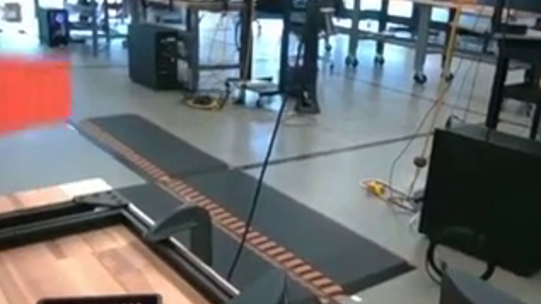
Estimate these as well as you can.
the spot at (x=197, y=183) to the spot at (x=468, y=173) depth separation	0.77 m
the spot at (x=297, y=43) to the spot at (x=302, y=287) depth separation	2.70 m
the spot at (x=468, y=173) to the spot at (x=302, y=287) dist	0.90 m
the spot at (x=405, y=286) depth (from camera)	2.25 m
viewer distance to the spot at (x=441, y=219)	2.51 m
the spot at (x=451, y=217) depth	2.48 m
